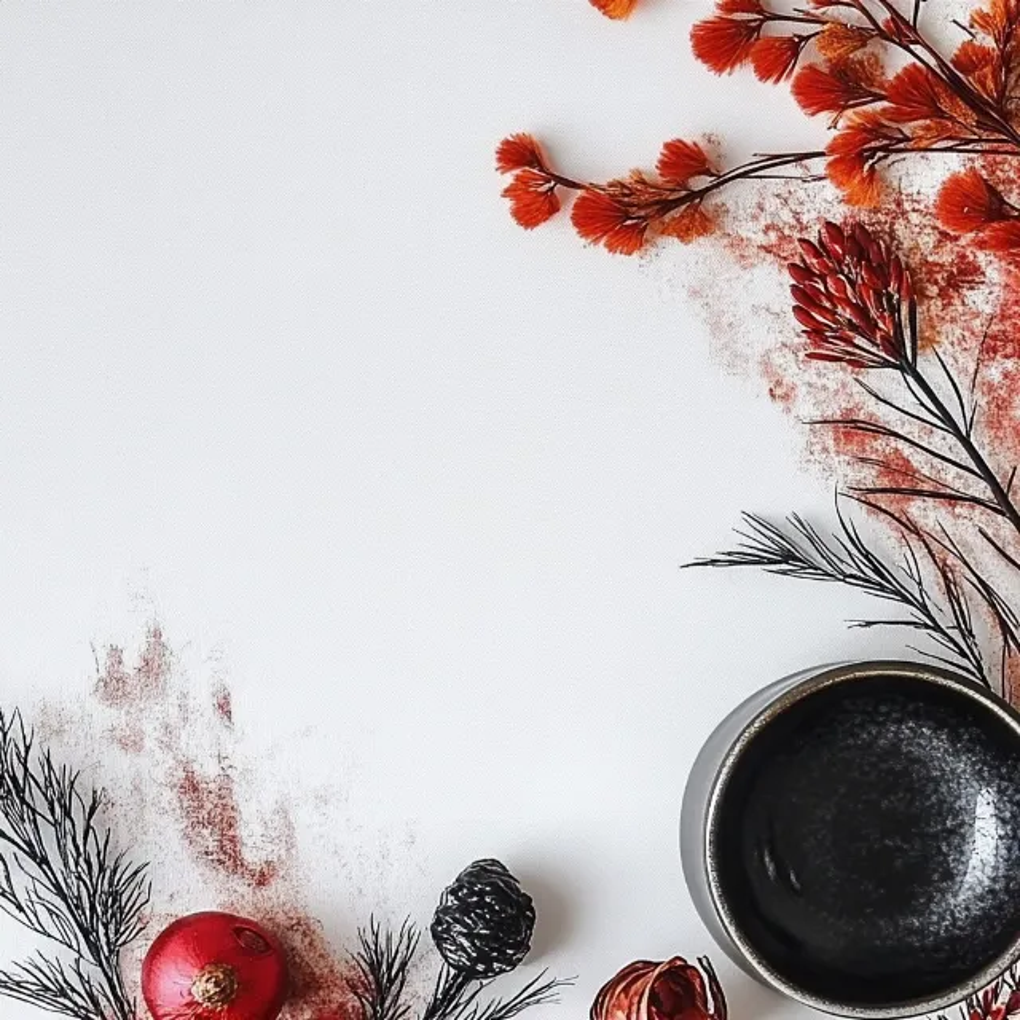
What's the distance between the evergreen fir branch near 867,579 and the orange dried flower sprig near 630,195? approximately 5.7 inches
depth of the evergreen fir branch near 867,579 approximately 26.8 inches
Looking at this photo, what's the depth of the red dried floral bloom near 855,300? approximately 26.8 inches
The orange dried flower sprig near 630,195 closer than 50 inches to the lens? yes
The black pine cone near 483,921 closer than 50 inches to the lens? yes
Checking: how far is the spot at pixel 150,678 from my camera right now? approximately 27.0 inches
